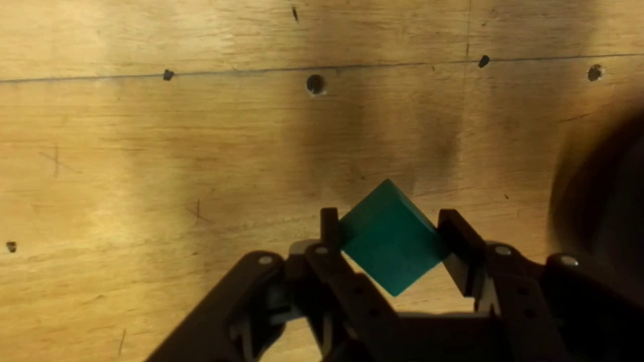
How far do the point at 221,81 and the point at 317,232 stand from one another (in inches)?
3.62

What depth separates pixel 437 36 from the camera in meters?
0.18

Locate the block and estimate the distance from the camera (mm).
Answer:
(394, 247), 147 mm

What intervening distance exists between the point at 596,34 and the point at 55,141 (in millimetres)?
275

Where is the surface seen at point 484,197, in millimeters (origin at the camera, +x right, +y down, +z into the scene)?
(94, 9, 215)

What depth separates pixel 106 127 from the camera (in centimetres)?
16.8

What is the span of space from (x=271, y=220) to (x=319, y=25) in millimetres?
100

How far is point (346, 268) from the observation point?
0.11 metres

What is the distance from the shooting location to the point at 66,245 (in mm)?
180

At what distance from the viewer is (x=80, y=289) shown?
0.19 meters

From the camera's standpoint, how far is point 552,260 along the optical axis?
0.12m

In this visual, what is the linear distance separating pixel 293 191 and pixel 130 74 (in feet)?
0.30

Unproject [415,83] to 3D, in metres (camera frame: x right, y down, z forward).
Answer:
(0.047, -0.051, 0.188)

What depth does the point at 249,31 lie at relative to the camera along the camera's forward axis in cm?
16.7

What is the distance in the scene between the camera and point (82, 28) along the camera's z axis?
0.508ft

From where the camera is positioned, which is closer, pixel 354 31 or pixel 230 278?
pixel 230 278

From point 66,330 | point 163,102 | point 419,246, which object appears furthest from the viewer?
point 66,330
